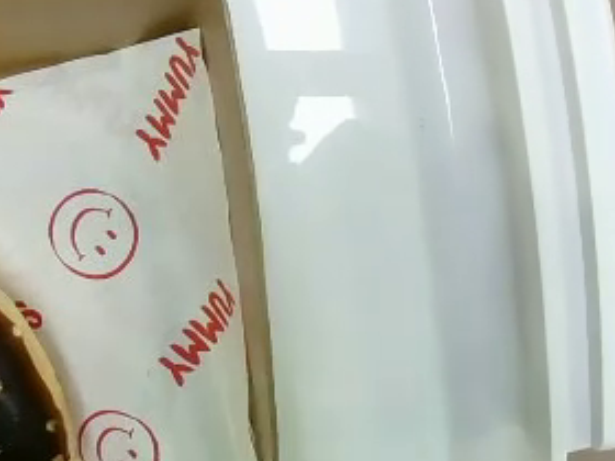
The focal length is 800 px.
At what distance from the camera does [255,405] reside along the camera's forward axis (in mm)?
149

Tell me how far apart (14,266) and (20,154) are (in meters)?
0.023

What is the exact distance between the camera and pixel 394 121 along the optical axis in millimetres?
156

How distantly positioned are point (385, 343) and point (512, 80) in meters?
0.060

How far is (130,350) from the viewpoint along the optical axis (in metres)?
0.159

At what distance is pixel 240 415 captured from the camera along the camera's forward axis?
16.2 cm

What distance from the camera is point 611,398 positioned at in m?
0.147

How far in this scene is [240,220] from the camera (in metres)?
0.146

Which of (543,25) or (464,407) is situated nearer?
(543,25)

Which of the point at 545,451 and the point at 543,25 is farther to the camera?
the point at 545,451

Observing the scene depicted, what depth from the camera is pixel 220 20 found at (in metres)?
0.136

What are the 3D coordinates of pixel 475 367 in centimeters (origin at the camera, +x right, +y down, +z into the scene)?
(3.6, 2.8, 16.4)

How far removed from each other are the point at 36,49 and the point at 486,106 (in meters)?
0.087

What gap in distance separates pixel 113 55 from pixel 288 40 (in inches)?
1.33

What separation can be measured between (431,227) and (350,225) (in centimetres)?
1.6

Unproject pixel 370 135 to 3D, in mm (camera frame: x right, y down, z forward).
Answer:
(12, -19, 156)

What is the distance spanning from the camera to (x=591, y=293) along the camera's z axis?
0.145m

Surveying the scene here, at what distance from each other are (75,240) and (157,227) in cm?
1.7

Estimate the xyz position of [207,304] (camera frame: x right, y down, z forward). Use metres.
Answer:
(-0.020, 0.015, 0.158)

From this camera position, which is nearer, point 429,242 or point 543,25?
point 543,25

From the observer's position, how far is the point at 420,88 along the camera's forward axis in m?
0.155
